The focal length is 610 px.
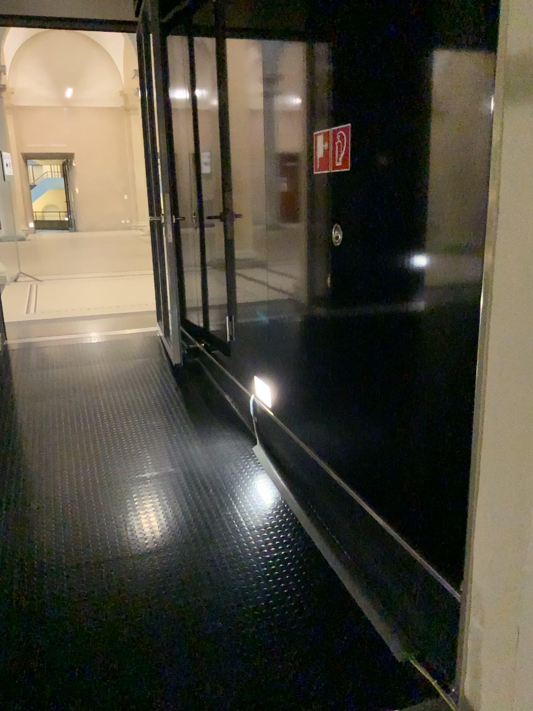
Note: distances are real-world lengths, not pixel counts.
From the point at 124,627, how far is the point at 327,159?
1.76m

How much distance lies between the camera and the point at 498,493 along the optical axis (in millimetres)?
1561

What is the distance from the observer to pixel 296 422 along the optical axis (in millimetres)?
2935

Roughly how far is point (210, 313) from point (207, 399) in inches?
33.2

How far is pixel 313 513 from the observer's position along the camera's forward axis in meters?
2.69

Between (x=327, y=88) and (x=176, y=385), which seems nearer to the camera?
(x=327, y=88)

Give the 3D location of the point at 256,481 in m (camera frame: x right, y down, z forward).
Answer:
(-0.05, 0.62, 2.99)

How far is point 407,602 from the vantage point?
2024 millimetres

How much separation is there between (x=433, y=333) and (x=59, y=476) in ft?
6.83

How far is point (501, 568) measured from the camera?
5.17ft

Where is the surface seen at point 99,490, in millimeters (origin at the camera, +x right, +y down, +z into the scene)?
(-792, 639, 2878)

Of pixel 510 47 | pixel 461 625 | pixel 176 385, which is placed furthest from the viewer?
pixel 176 385

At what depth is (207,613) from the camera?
212 cm

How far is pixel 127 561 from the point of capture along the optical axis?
2380mm

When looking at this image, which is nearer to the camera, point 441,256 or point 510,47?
point 510,47

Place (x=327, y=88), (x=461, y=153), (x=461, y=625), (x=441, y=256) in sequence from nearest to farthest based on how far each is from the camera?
(x=461, y=153), (x=441, y=256), (x=461, y=625), (x=327, y=88)

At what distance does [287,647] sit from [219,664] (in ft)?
0.74

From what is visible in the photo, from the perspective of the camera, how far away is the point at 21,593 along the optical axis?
2209mm

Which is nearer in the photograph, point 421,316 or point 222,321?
point 421,316

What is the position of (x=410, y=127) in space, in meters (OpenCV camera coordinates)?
(0.41, -0.64, 1.71)

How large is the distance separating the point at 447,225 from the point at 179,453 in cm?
210

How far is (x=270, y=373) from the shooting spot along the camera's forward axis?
3.30 metres

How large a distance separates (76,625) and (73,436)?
1535 millimetres
